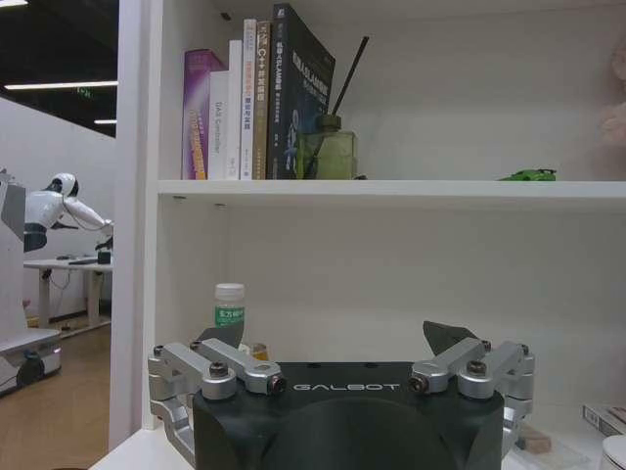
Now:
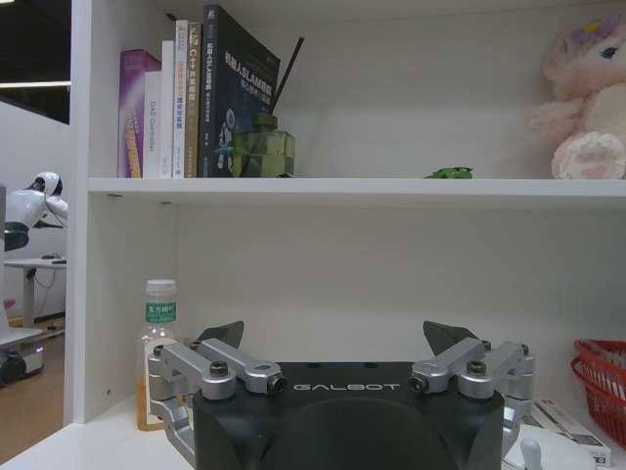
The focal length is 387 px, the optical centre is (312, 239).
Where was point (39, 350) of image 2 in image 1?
[57, 350]
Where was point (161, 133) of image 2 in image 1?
[228, 134]
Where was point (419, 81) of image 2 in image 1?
[479, 81]
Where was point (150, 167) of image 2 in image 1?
[215, 169]
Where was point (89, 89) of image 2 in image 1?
[160, 89]
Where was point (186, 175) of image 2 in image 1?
[254, 177]
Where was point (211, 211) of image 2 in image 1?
[264, 213]
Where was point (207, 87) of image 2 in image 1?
[277, 87]
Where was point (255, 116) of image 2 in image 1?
[319, 116]
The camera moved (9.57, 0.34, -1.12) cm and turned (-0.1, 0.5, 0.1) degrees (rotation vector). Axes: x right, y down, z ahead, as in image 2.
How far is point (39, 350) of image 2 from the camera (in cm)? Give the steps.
Match in image 1: (57, 350)
Lens distortion: small
Without the rotation = (57, 350) rotated by (0.1, -0.5, -0.1) degrees = (52, 350)
Parallax in x = 52 - 39 = 13 px
Pixels from centre = 52 - 312 = -260 px
Depth = (focal length * move right - pixels from centre * move ahead) / parallax = (387 * 9.57 - (-260) * (-1.12)) / 13 = (3703.59 - 291.2) / 13 = 3412.39 / 13 = 262.5 cm
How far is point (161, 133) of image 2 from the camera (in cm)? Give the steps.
Match in image 1: (228, 134)
Lens distortion: small
Without the rotation = (228, 134) rotated by (0.1, -0.5, -0.1) degrees = (224, 133)
Parallax in x = 224 - 161 = 63 px
Pixels from centre = 224 - 312 = -88 px
Depth = (focal length * move right - pixels from centre * move ahead) / parallax = (387 * 9.57 - (-88) * (-1.12)) / 63 = (3703.59 - 98.56) / 63 = 3605.03 / 63 = 57.2 cm
